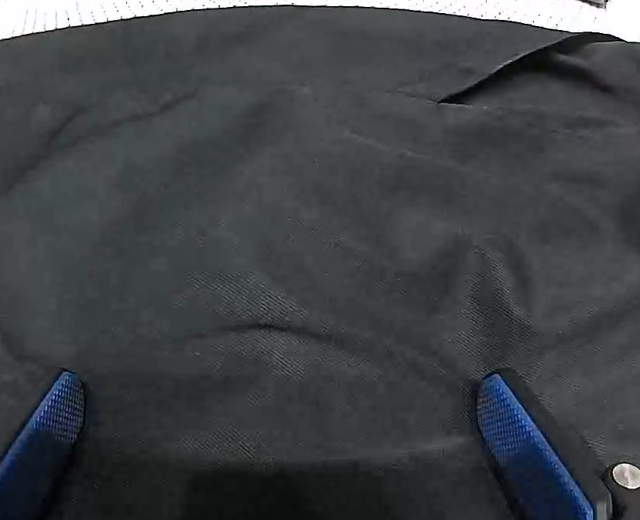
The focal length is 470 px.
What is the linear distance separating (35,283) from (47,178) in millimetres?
40

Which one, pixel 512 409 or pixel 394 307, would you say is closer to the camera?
pixel 512 409

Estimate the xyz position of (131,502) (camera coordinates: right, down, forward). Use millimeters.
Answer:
(-38, 52, 83)

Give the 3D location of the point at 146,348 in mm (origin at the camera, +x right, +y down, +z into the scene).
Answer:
(-42, 22, 108)

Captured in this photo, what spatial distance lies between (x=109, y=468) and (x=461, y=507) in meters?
0.076

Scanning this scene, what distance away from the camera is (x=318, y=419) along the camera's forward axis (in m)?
0.101

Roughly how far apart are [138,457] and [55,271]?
60 mm

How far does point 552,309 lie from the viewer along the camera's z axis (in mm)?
125

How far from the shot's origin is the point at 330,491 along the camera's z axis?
0.091 meters

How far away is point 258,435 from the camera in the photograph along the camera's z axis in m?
0.097

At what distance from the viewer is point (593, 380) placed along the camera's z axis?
11.4cm

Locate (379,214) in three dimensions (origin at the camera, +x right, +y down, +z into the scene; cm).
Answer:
(1.8, -1.3, 13.7)

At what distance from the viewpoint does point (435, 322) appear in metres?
0.120

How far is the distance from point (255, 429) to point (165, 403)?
0.072ft

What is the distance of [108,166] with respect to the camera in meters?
0.137

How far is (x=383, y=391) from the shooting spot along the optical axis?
0.107 m

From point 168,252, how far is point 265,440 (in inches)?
2.27

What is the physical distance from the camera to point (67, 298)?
0.373 ft

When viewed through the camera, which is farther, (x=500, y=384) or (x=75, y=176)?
(x=75, y=176)

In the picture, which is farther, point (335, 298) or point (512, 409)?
point (335, 298)

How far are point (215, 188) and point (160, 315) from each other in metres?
0.043
